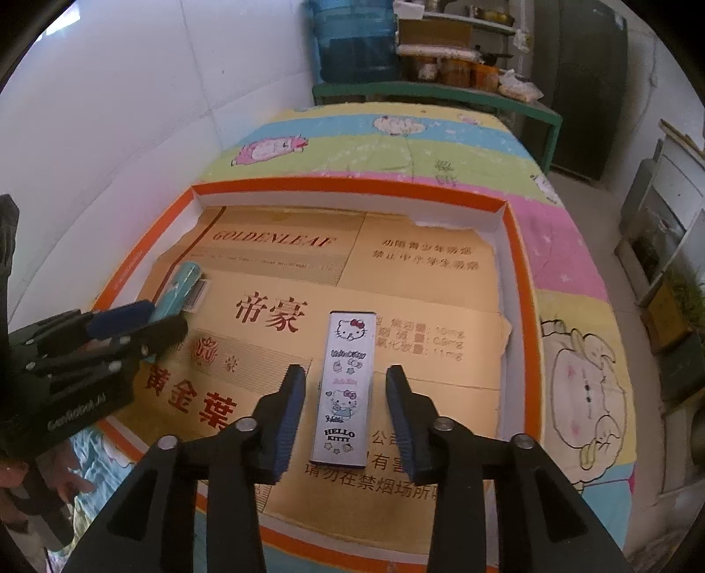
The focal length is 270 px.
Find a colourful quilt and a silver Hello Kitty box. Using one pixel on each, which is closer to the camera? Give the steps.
Colourful quilt: at (402, 142), depth ≈ 31.7 cm
Silver Hello Kitty box: at (346, 382), depth ≈ 12.4 cm
Depths: 12.4 < 31.7
Answer: silver Hello Kitty box
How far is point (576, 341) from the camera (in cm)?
13.3
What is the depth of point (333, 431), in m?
0.111
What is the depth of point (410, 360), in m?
0.138
